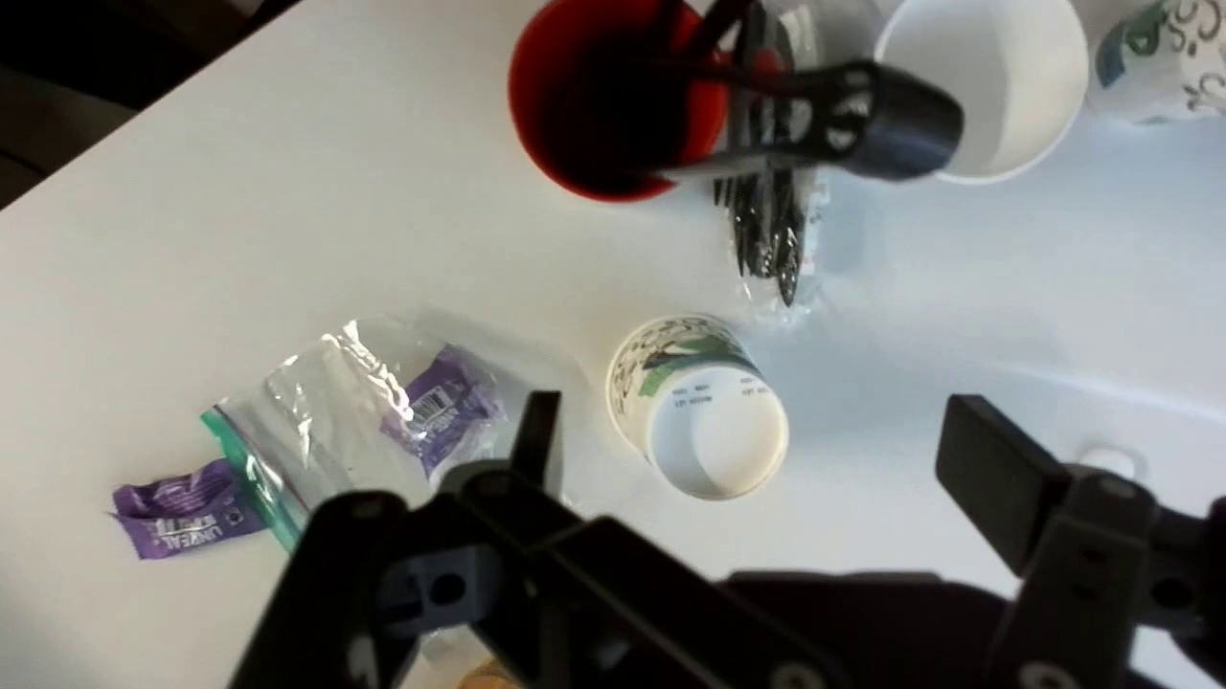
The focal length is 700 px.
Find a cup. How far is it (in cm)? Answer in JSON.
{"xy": [606, 118], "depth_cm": 33.5}
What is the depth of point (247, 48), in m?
0.382
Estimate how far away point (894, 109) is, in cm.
15.8
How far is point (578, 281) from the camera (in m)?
0.402
